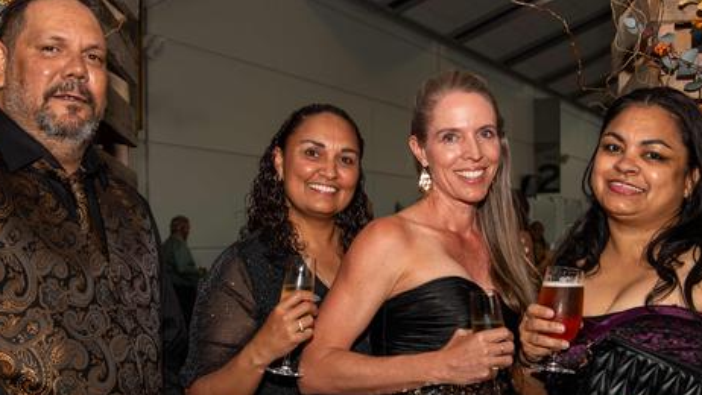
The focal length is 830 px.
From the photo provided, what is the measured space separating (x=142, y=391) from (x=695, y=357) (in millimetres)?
1325

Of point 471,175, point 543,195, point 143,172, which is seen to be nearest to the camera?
point 471,175

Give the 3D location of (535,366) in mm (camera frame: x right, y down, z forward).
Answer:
(465, 427, 2087)

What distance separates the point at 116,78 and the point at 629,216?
1.80m

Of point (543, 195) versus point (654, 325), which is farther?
point (543, 195)

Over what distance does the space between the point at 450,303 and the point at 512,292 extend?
0.29 meters

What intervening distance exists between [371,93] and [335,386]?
10.1m

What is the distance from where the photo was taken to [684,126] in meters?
2.23

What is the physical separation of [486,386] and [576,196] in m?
19.4

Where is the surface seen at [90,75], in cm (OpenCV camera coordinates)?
(-61, -29, 195)

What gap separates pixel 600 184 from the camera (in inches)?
89.2

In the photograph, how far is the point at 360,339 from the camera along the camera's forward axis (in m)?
2.40

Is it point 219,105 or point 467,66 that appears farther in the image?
point 467,66

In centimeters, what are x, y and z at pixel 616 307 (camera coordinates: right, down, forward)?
(70, 29, 218)

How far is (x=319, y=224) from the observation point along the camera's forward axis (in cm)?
269

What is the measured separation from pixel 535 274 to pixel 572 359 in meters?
0.44

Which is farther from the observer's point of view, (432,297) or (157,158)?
(157,158)

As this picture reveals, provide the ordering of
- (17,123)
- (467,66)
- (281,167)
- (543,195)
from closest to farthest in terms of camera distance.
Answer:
(17,123)
(281,167)
(467,66)
(543,195)

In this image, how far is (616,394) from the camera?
2047 mm

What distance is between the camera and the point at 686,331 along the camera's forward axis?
204cm

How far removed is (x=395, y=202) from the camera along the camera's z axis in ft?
40.4

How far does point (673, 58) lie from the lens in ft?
8.82

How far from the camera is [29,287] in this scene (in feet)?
5.55
